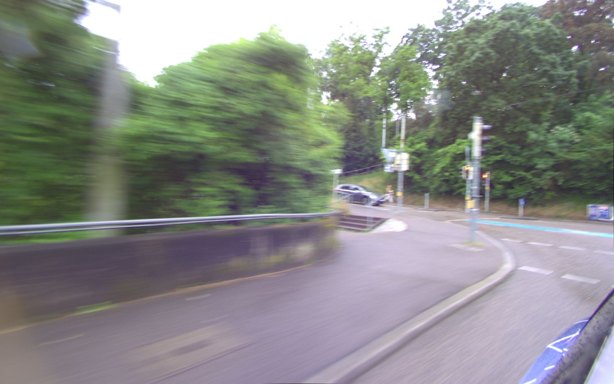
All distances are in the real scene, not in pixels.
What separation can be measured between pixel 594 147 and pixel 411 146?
13930 mm

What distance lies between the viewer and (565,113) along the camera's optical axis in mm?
27269

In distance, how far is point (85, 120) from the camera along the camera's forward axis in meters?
4.19

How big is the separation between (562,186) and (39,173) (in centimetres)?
3352

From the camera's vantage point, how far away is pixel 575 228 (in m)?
12.7

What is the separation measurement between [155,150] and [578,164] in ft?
95.1

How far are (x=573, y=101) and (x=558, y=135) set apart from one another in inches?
345

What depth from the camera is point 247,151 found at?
18.2 ft

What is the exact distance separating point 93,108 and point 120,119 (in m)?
0.41

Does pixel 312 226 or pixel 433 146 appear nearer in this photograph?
pixel 312 226

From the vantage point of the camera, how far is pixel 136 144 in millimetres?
4152

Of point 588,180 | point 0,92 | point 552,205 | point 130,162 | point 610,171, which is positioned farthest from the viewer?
point 552,205

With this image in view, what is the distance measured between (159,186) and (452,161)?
1153 inches

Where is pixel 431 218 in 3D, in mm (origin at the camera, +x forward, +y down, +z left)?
(14915, 1339, -6042)

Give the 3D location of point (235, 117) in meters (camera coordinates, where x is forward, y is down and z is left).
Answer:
(4.81, -1.03, 1.02)

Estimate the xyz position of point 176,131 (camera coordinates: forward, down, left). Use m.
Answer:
(4.27, -0.73, 1.70)

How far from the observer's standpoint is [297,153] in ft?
20.1

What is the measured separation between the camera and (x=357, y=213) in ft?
50.0

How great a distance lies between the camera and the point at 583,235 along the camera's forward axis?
10556 millimetres

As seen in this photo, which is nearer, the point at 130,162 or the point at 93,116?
the point at 93,116

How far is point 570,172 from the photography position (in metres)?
25.3

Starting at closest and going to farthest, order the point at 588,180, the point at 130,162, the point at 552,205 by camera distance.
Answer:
1. the point at 130,162
2. the point at 588,180
3. the point at 552,205

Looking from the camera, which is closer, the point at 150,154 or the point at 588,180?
the point at 150,154
